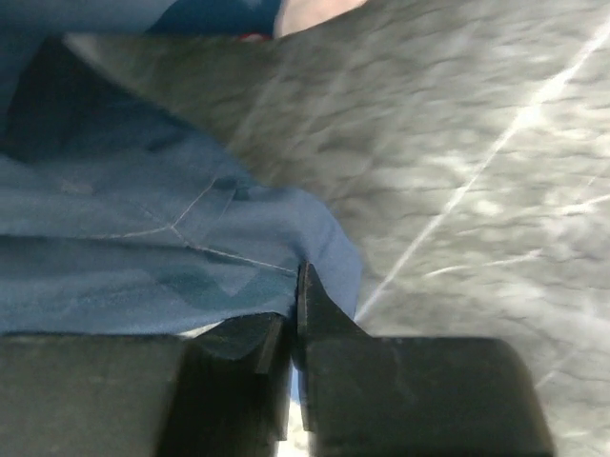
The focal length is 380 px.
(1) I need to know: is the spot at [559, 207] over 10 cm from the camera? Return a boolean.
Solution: True
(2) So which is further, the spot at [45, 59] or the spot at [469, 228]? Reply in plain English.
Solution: The spot at [45, 59] is further.
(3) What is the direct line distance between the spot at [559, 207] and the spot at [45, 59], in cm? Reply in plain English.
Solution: 27.4 cm or so.
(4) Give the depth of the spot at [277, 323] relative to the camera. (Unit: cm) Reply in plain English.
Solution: Maybe 8.8 cm.
